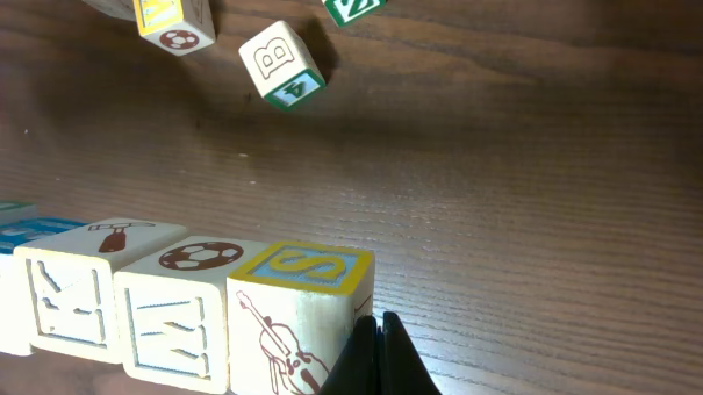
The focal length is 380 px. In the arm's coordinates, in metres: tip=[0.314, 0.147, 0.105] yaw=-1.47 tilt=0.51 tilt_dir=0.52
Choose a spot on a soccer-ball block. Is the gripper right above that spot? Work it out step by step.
Soccer-ball block: pixel (169, 286)
Going straight down, the gripper lands at: (415, 279)
Gap right in the image ≈ -0.049 m
Gap up in the image ≈ 0.015 m
Image right, in the arm's axes = (cos(yaw), sin(yaw)) = (cos(-1.47), sin(-1.47)) = (0.101, -0.995)
Image up, in the arm's axes = (-sin(yaw), cos(yaw)) = (0.995, 0.101)
Move = gap right × image right + gap up × image up = -0.049 × (0.101, -0.995) + 0.015 × (0.995, 0.101) = (0.010, 0.050) m
Target = tip + move = (0.314, 0.147) + (0.010, 0.050) = (0.324, 0.197) m
Distance to move = √(0.010² + 0.050²) = 0.051 m
Lined up (within 0.02 m)? 0.051 ≥ 0.02, so no
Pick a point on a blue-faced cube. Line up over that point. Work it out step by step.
Blue-faced cube: pixel (274, 54)
Going straight down, the gripper lands at: (415, 279)
Gap right in the image ≈ -0.068 m
Gap up in the image ≈ 0.115 m
Image right, in the arm's axes = (cos(yaw), sin(yaw)) = (cos(-1.47), sin(-1.47)) = (0.101, -0.995)
Image up, in the arm's axes = (-sin(yaw), cos(yaw)) = (0.995, 0.101)
Move = gap right × image right + gap up × image up = -0.068 × (0.101, -0.995) + 0.115 × (0.995, 0.101) = (0.108, 0.079) m
Target = tip + move = (0.314, 0.147) + (0.108, 0.079) = (0.422, 0.226) m
Distance to move = √(0.108² + 0.079²) = 0.134 m
Lined up before moving (within 0.02 m)? 0.134 ≥ 0.02, so no
